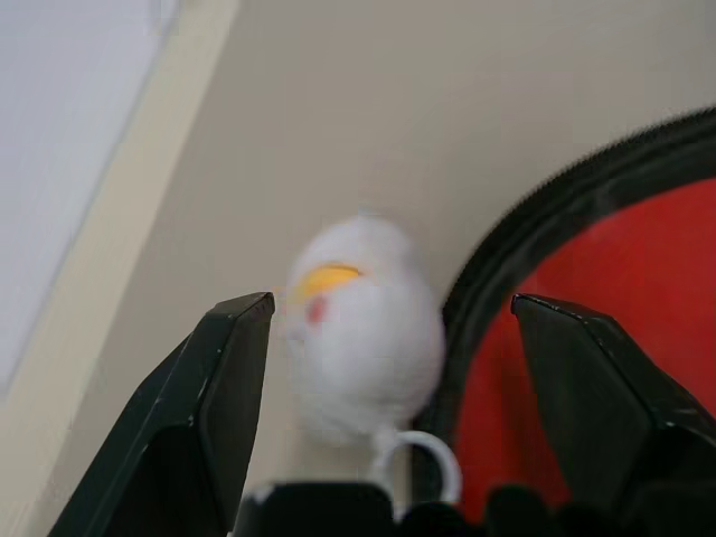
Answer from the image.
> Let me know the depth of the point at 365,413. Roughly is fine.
0.13 m
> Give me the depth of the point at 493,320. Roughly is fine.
0.13 m
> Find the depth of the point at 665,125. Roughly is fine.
0.12 m
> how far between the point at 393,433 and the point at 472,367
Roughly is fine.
0.03 m
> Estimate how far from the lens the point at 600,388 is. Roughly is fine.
0.07 m
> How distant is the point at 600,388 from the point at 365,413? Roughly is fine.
0.07 m
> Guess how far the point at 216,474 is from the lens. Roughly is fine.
0.06 m
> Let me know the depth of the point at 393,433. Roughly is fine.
0.13 m
